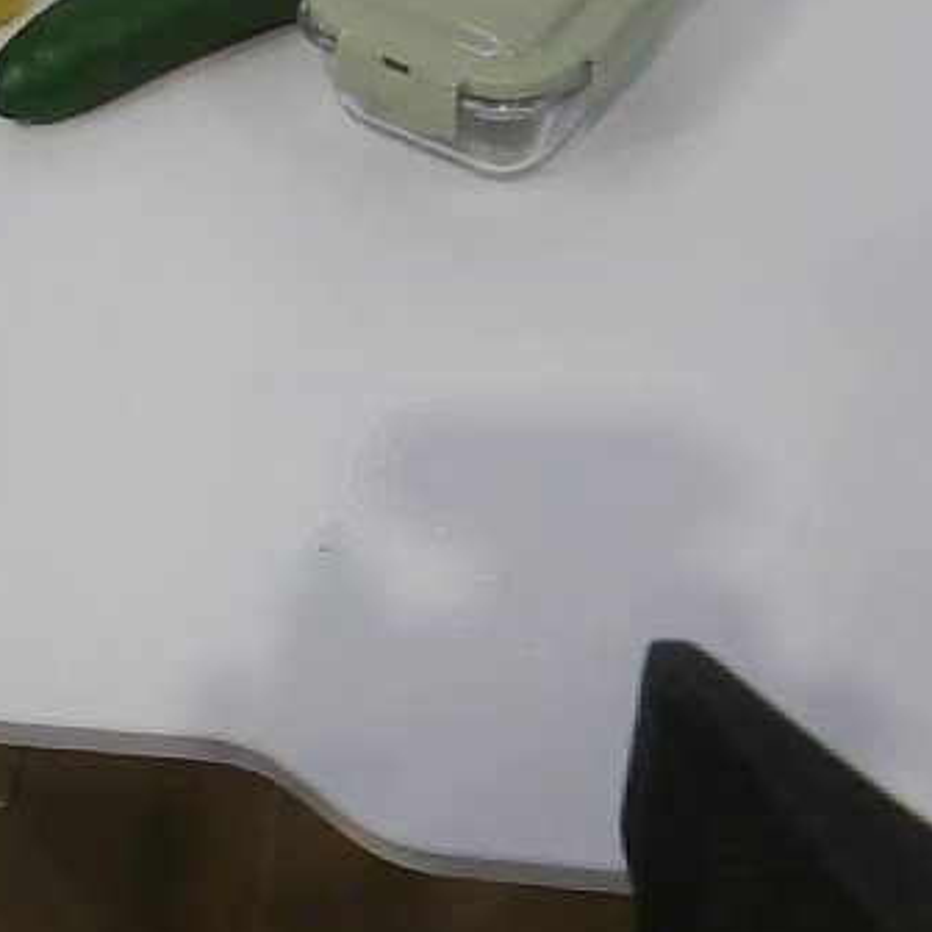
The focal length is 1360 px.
With x growing to the right, is centre_x minus the cucumber's x less than zero?
a: no b: yes
a
Would you be wrong to say the cucumber is in neither the centre nor the right of the picture?
a: yes b: no
b
